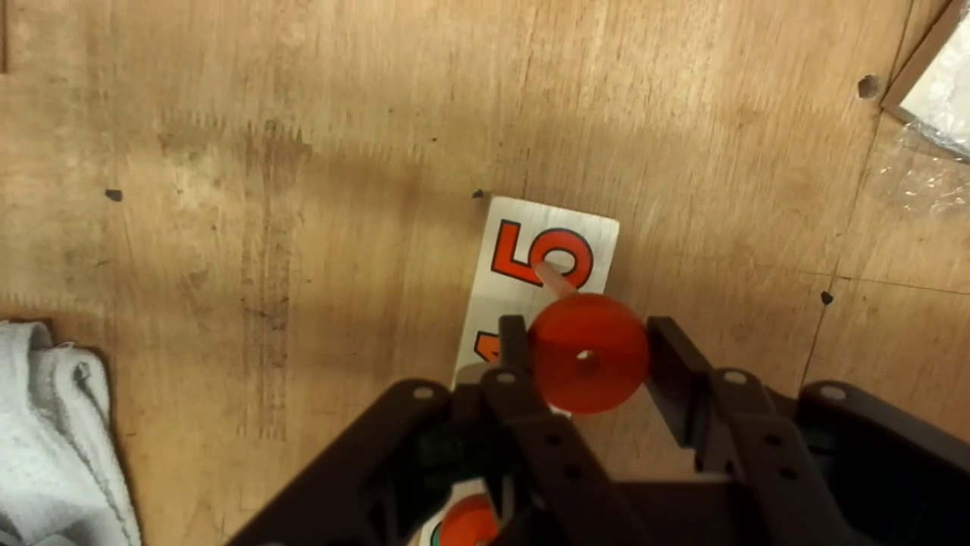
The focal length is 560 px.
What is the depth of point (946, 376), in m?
0.262
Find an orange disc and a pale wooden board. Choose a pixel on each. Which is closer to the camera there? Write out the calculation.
Orange disc: at (587, 336), depth ≈ 15.9 cm
Pale wooden board: at (506, 293), depth ≈ 23.5 cm
Compare the depths: 15.9 < 23.5
Answer: orange disc
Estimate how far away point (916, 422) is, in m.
0.109
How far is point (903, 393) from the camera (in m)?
0.263
